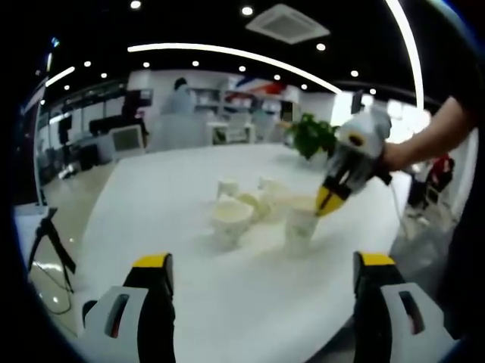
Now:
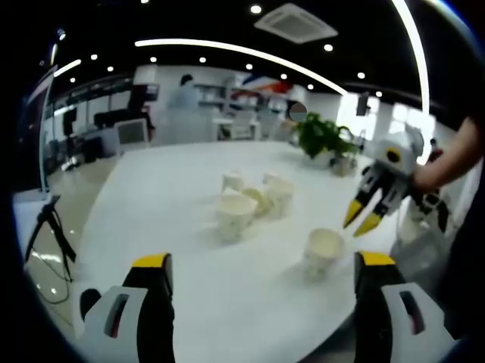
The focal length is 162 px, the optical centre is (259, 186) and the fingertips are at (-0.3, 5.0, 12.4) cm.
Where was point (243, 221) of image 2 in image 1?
[239, 227]
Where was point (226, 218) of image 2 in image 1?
[222, 226]
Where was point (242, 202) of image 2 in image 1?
[237, 208]
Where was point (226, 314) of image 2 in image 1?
[226, 320]
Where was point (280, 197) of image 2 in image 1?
[277, 202]
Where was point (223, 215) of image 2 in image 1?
[219, 223]
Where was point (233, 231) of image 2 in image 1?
[229, 239]
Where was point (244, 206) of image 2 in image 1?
[240, 213]
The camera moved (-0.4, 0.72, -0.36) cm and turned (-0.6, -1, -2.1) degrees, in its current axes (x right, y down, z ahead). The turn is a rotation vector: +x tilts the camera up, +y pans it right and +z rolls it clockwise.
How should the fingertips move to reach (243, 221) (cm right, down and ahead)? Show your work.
In image 1: (239, 227)
Lens distortion: small
Without the rotation = (239, 227) rotated by (0.6, 1, 2.1) degrees = (240, 224)
Parallax in x = 240 - 243 = -3 px, too small to triangulate
Depth ≈ 29.8 cm
Right of the camera ≈ -3.0 cm
Down from the camera ≈ 6.6 cm
From the fingertips = (right, down, depth) - fingertips = (-3.0, 6.6, 29.8) - (-0.3, 5.0, 12.4) = (-2.7, 1.6, 17.4) cm
Between the fingers? no
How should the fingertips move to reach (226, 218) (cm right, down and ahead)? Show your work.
In image 1: (222, 226)
Lens distortion: small
Without the rotation = (222, 226) rotated by (0.6, 1, 2.1) degrees = (224, 223)
Parallax in y = 223 - 218 = 5 px, too small to triangulate
Depth ≈ 28.5 cm
Right of the camera ≈ -5.9 cm
Down from the camera ≈ 6.0 cm
From the fingertips = (right, down, depth) - fingertips = (-5.9, 6.0, 28.5) - (-0.3, 5.0, 12.4) = (-5.6, 1.0, 16.1) cm
Between the fingers? no
